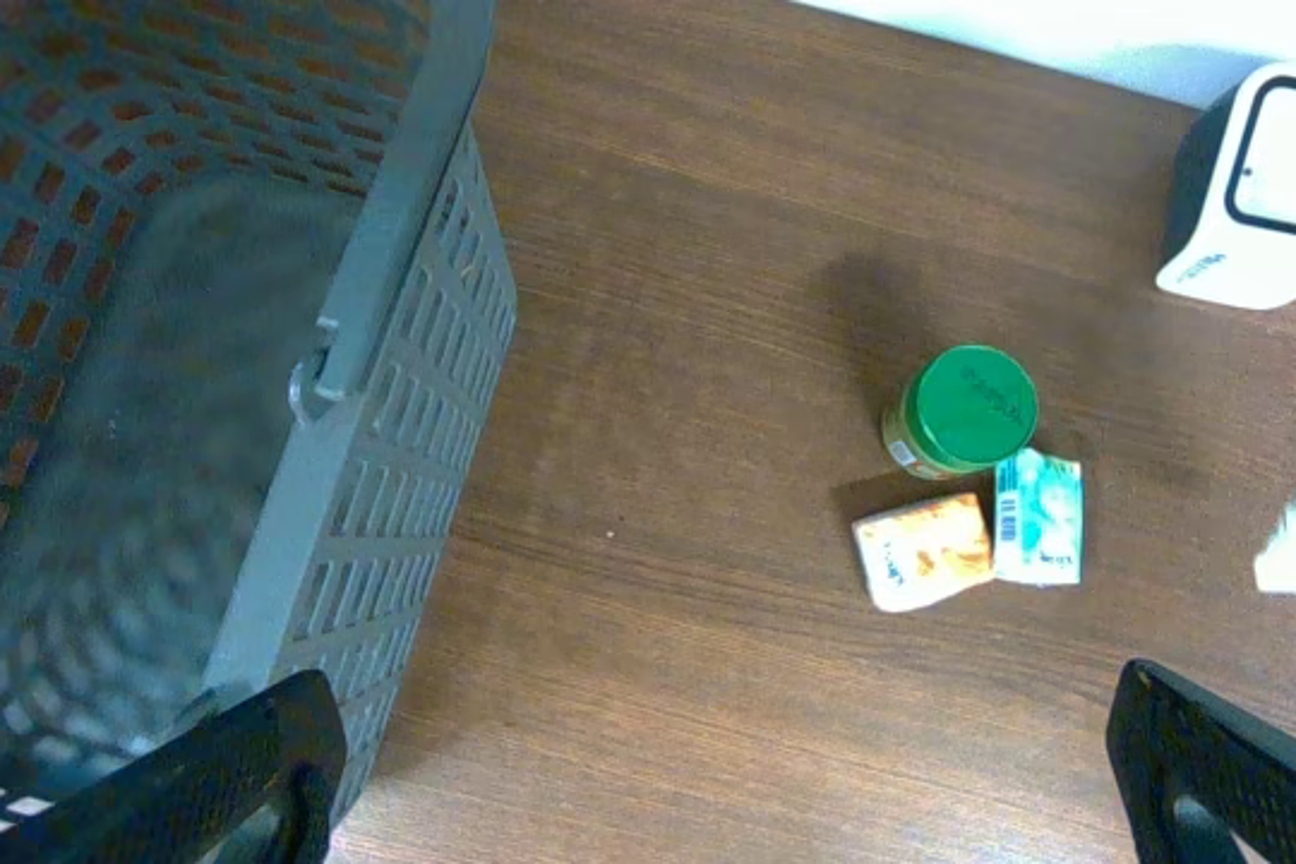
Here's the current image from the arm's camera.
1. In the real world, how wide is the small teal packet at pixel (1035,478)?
About 50 mm
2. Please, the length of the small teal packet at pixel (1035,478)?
About 78 mm
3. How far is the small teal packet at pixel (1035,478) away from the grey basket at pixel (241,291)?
About 501 mm
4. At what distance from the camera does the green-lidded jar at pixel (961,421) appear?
About 420 mm
